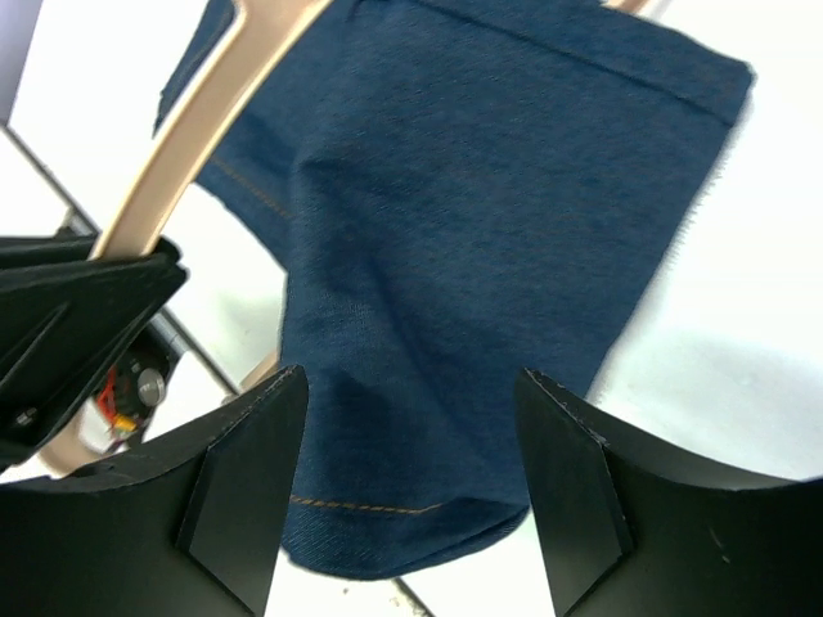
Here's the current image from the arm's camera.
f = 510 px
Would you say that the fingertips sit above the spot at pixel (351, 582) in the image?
yes

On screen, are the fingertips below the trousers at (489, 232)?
yes

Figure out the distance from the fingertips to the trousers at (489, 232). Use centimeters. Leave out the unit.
11

